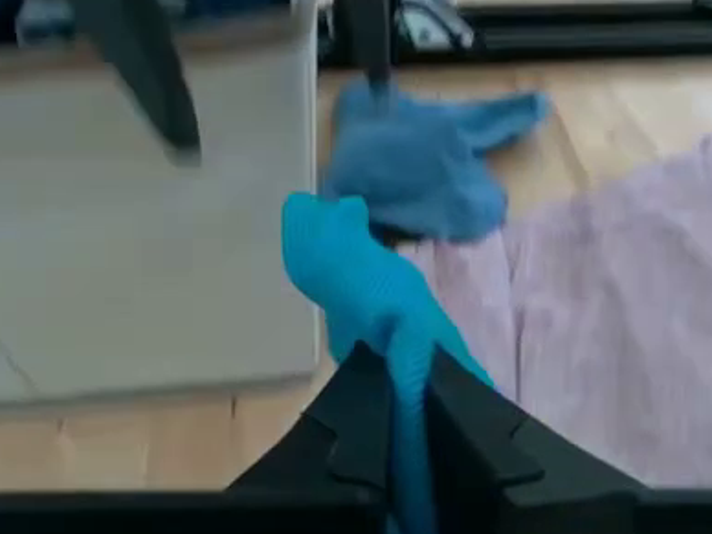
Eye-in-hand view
- Is the spot at (222, 375) farther from the camera than the spot at (533, 422)?
- Yes
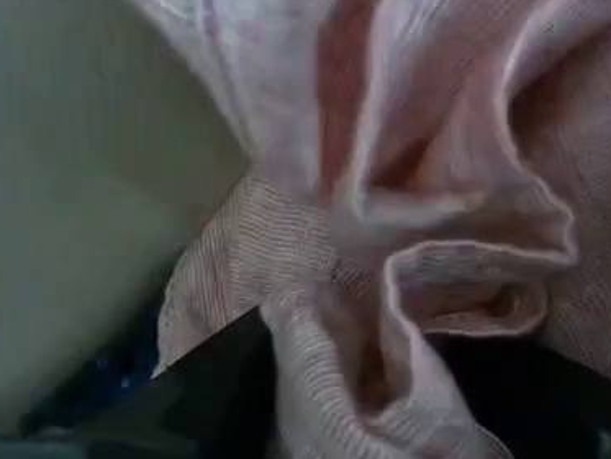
- Is the spot at (608, 228) farther from the camera than the spot at (603, 395)?
- Yes
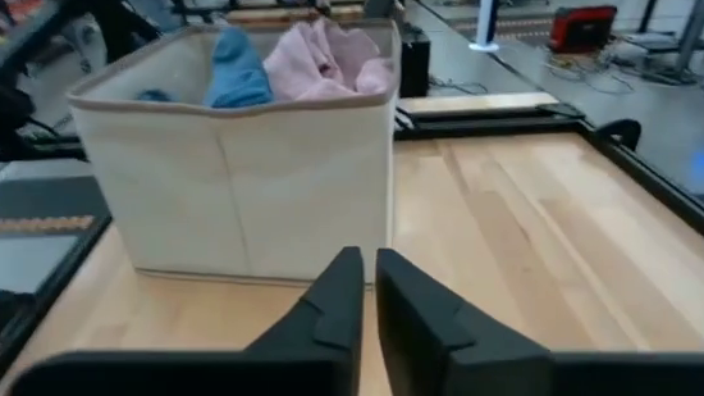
- Is the spot at (41, 33) farther from the camera than the spot at (165, 277)?
- Yes
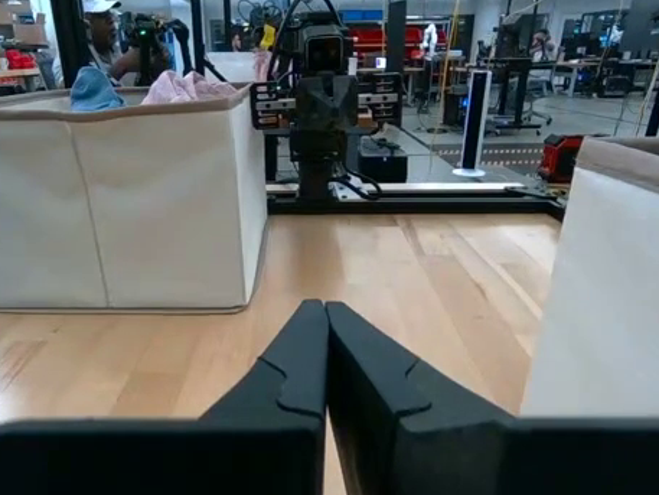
- Is the spot at (52, 248) farther from the camera than the spot at (332, 234)?
- No
